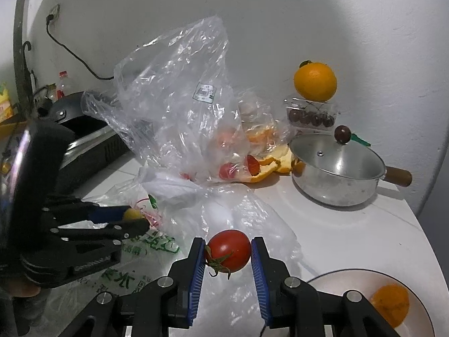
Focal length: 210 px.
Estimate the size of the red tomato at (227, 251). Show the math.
Real size ≈ 2.8 cm
Edges: (207, 264), (249, 239)
Size in pixels = √((249 − 207)² + (264 − 239)²) = 49 px
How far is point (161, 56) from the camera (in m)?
0.247
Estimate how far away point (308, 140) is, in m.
0.330
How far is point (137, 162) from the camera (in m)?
0.421
